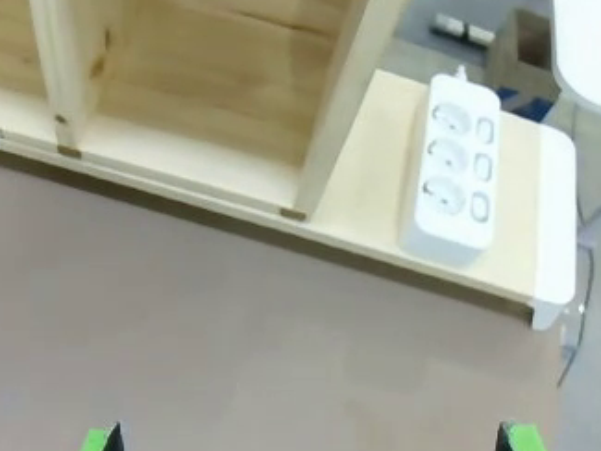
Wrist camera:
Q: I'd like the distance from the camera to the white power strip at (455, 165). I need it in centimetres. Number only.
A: 55.8
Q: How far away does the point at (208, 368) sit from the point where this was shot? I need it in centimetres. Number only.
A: 52.9
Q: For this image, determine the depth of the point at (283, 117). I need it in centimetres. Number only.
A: 57.0
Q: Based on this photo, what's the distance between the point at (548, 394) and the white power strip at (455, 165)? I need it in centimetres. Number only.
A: 22.7
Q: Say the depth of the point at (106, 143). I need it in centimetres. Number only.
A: 52.5
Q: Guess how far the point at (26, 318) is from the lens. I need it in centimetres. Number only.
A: 51.7
